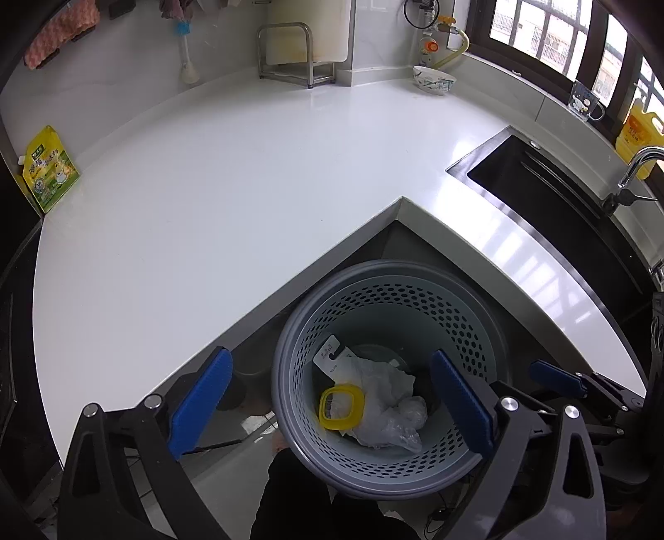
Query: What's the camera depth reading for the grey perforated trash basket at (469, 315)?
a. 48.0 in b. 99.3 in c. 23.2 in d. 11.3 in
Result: d
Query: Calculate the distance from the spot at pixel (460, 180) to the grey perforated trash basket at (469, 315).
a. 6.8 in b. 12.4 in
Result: a
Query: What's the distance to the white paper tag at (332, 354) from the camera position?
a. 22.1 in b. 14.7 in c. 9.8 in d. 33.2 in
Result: b
